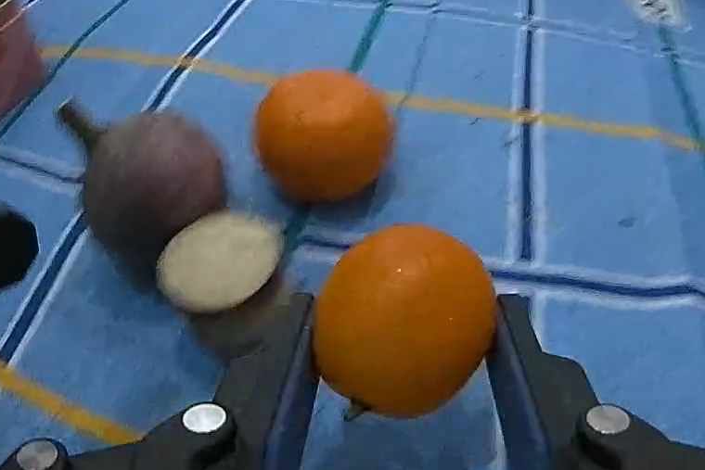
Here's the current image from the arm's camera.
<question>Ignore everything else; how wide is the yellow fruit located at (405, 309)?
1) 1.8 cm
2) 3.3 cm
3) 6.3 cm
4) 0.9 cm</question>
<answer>2</answer>
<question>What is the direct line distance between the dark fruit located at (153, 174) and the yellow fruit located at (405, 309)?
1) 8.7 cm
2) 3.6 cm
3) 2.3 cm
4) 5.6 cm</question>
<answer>1</answer>
